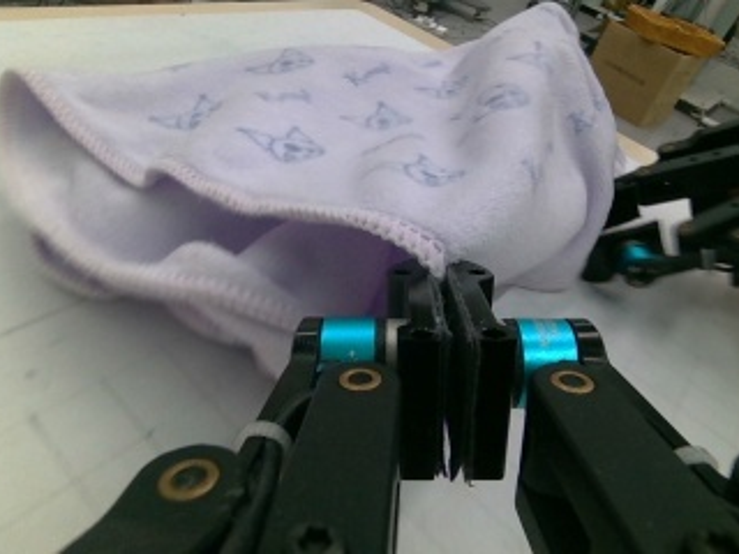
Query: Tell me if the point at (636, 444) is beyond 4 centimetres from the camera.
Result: Yep.
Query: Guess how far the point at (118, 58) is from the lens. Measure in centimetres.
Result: 30.4
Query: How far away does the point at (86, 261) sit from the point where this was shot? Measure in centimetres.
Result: 13.9
